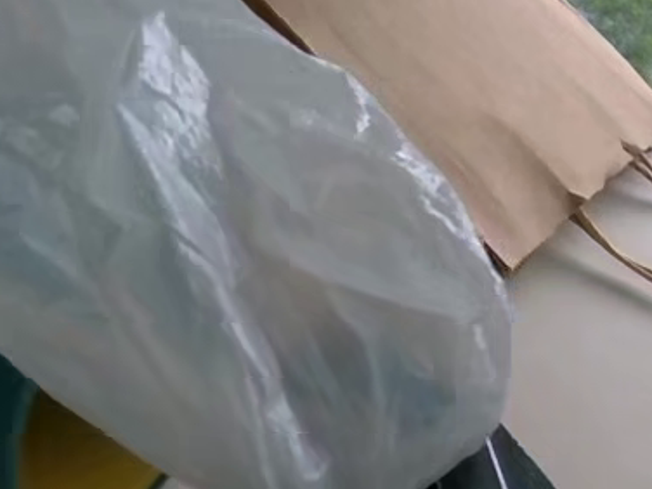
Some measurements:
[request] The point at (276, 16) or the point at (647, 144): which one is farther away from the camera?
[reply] The point at (647, 144)
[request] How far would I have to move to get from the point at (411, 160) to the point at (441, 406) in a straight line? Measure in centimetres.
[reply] 3.6 centimeters
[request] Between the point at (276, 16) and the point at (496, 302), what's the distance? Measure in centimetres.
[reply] 23.5 centimeters
